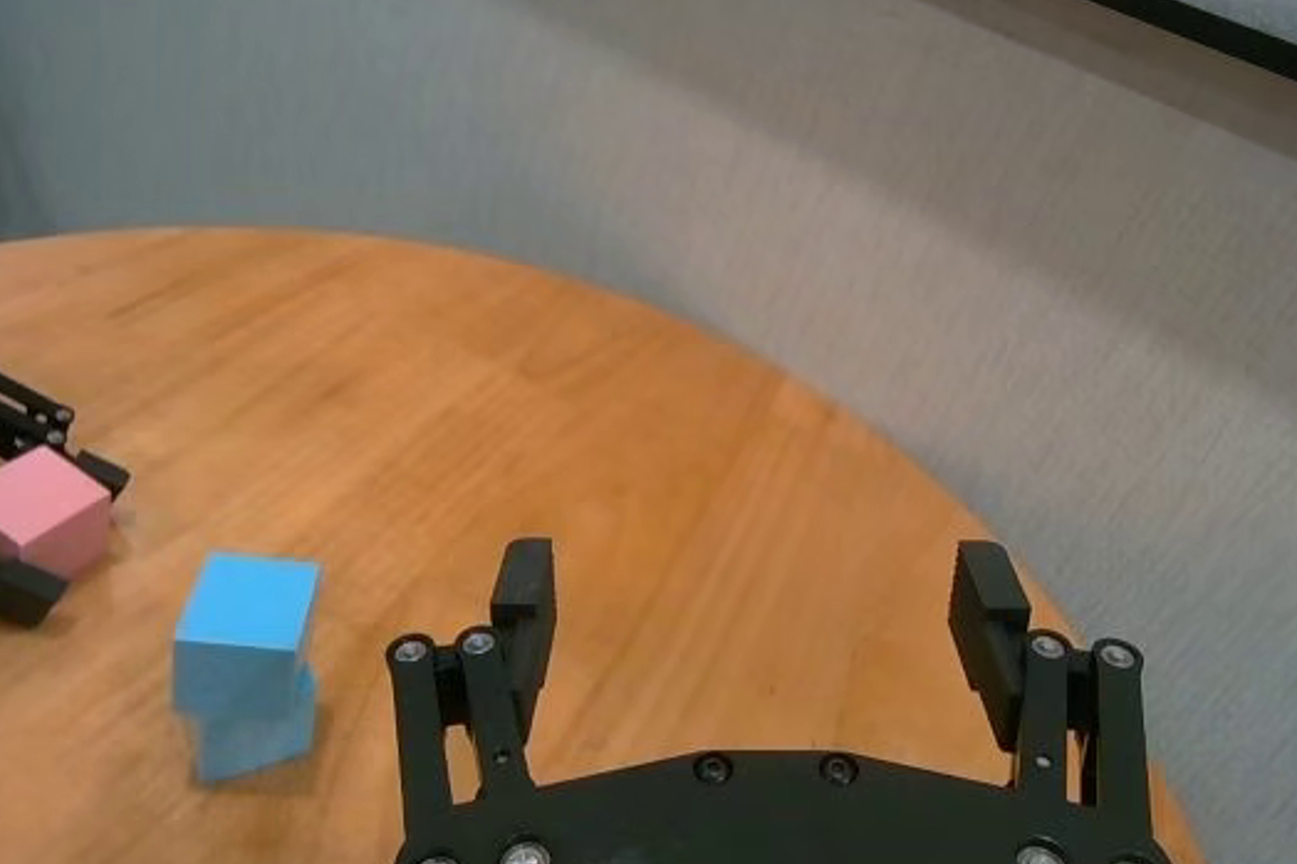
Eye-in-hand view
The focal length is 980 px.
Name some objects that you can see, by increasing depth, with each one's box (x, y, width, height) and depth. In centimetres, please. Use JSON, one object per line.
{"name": "blue cube", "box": [173, 552, 146, 168], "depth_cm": 24.6}
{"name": "blue cube", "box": [196, 666, 121, 116], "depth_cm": 26.7}

